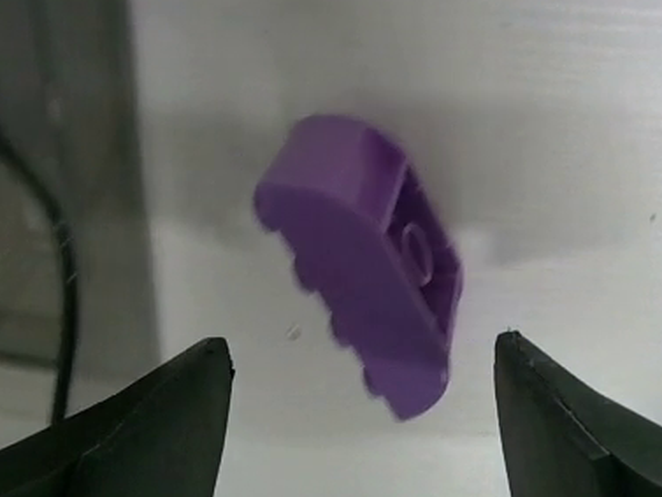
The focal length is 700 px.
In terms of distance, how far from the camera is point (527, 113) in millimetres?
142

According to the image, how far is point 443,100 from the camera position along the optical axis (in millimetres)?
144

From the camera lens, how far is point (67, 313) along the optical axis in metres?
0.193

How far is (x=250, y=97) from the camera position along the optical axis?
0.497 ft

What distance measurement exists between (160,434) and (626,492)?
68 mm

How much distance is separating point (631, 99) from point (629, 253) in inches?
1.49

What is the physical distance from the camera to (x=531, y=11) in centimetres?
13.1

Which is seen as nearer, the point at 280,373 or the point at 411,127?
the point at 411,127

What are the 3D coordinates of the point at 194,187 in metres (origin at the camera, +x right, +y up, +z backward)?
(-0.032, 0.014, -0.166)

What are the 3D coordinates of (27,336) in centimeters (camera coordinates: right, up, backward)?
(-8.6, -2.5, -20.3)

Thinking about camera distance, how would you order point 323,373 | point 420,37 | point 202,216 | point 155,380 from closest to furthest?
point 155,380
point 420,37
point 202,216
point 323,373

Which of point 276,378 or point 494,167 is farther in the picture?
point 276,378

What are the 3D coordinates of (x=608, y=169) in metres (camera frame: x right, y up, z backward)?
(0.060, 0.017, -0.145)

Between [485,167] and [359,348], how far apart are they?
4.8 cm

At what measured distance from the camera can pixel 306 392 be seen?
197 millimetres

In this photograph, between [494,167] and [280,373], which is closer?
[494,167]

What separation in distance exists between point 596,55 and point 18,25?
4.71 inches

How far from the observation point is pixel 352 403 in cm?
19.7

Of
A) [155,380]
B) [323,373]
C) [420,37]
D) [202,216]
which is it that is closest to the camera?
[155,380]

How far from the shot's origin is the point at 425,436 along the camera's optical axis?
0.200m

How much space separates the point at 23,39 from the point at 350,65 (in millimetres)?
70

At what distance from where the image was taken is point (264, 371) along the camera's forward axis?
0.642 feet

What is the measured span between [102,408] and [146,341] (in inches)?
3.69
